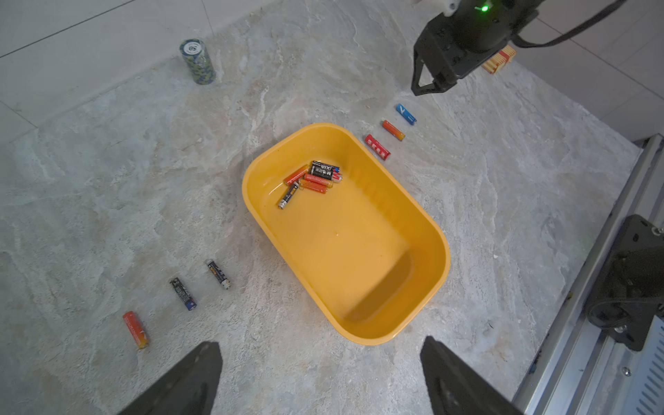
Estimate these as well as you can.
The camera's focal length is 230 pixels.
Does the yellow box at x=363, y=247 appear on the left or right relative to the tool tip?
right
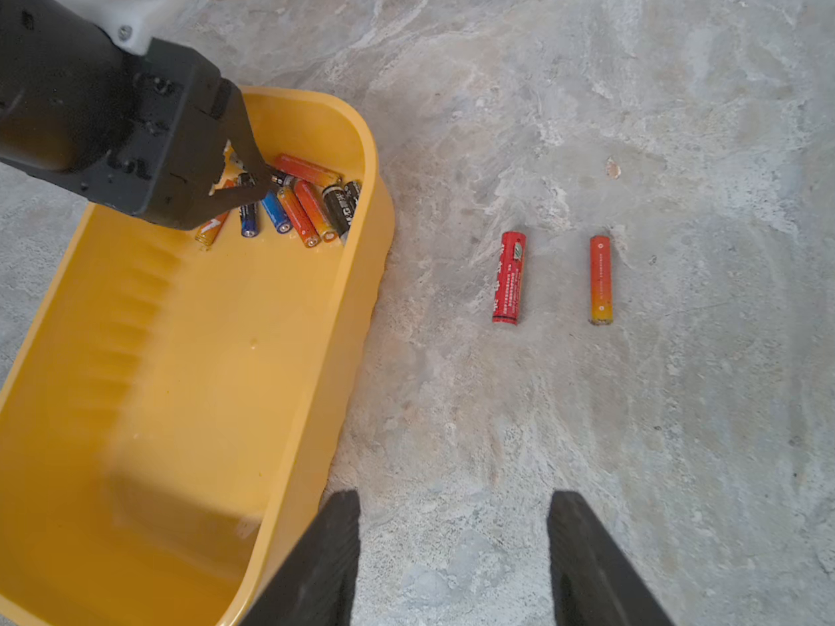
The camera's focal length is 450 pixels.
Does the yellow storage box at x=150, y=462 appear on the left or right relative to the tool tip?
left
